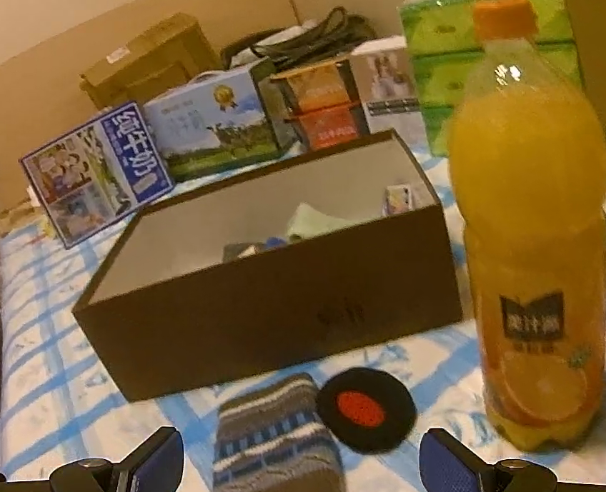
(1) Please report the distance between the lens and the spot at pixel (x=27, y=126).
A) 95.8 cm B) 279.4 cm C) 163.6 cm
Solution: C
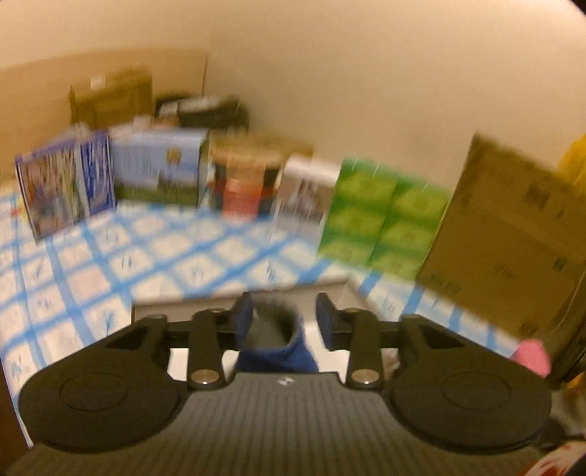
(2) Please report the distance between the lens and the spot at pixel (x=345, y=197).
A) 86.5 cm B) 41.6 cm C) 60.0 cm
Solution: C
